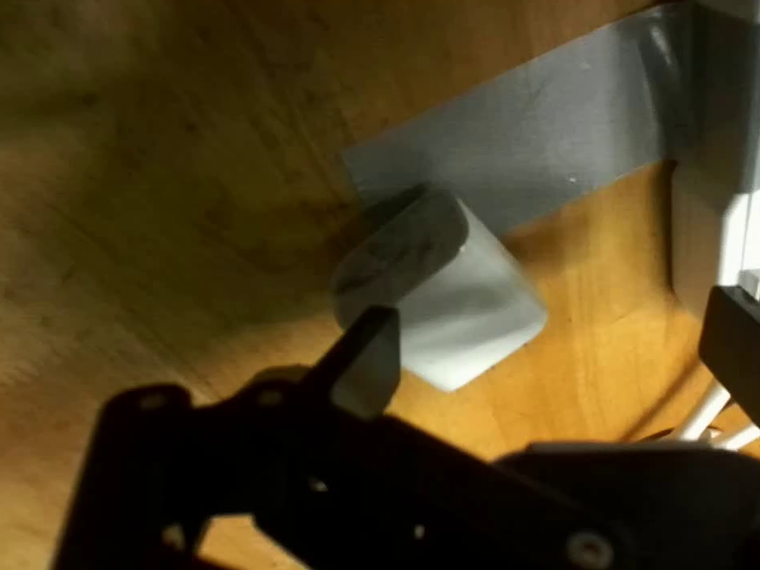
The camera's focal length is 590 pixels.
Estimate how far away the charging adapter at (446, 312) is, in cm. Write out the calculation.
Physical span ~ 4.9 cm
Edges: (374, 233), (494, 365)
Apparent span = sqrt((494 - 374)**2 + (365 - 233)**2) = 178 px
Depth = focal length * physical span / apparent span = 590 * 4.9 / 178 = 16.2 cm
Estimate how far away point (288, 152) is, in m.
0.14
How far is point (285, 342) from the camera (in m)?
0.17
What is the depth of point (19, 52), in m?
0.11
